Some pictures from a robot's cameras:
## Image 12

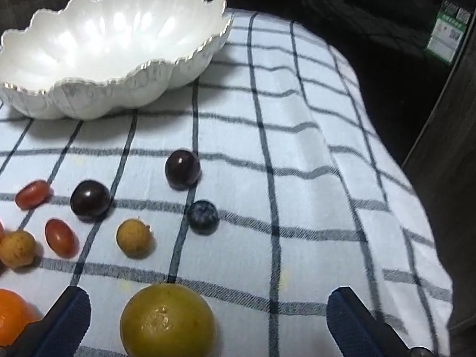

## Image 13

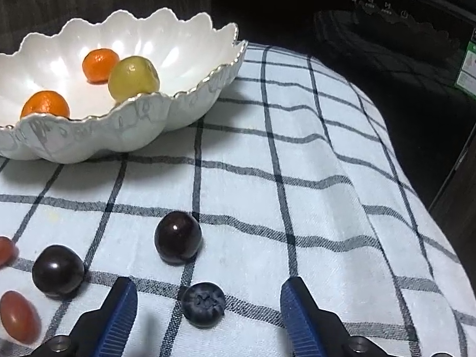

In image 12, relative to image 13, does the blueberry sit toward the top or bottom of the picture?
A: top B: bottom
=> A
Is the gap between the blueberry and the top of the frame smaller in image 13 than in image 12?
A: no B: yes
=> A
